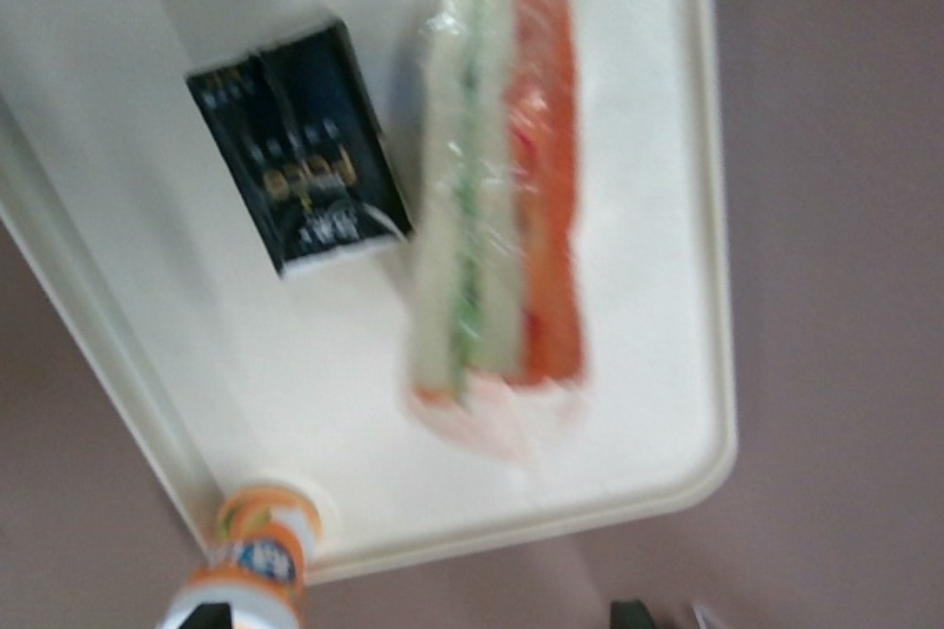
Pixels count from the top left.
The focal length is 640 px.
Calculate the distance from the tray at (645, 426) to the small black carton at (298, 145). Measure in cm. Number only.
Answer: 20
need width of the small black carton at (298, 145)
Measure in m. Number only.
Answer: 0.05
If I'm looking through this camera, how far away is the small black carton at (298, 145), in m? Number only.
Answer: 0.21
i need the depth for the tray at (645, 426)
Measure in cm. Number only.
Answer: 31
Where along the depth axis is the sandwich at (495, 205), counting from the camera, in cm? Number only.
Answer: 20
